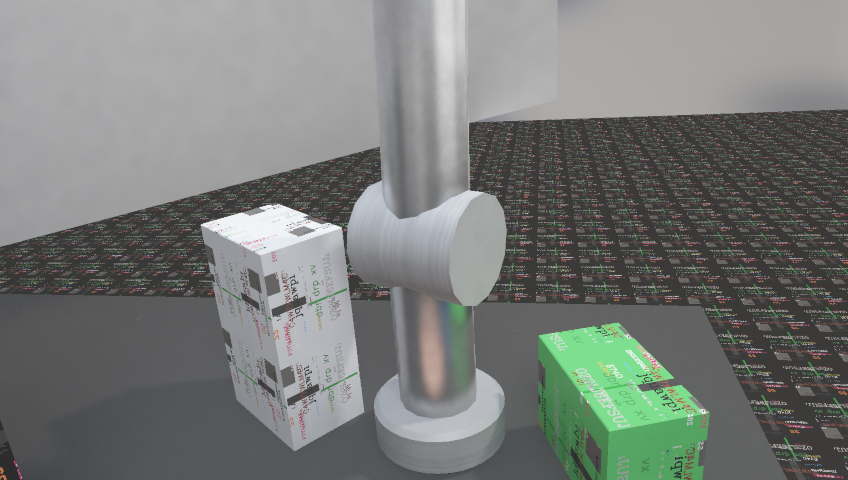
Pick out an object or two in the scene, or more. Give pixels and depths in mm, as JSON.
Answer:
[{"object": "box", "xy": [617, 409], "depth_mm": 377}]

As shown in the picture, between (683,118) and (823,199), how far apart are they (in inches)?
74.21

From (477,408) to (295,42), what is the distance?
11.793ft

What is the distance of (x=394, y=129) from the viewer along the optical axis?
15.25 inches

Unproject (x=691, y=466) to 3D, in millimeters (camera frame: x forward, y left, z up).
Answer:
(382, -160, -136)

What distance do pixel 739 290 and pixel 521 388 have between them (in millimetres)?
1752

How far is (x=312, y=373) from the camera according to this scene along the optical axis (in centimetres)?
47.6

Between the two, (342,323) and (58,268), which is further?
(58,268)

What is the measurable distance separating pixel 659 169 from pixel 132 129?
271.8 cm

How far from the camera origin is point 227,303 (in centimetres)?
49.8

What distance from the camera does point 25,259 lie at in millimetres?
2741

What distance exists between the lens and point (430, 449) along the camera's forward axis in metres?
0.44

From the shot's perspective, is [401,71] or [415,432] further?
[415,432]

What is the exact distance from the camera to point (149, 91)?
10.573 ft

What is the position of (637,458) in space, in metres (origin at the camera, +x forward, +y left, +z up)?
(0.371, -0.124, -0.127)

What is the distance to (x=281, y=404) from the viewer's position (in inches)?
18.64

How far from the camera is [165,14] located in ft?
10.48

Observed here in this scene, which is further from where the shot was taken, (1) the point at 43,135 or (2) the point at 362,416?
(1) the point at 43,135
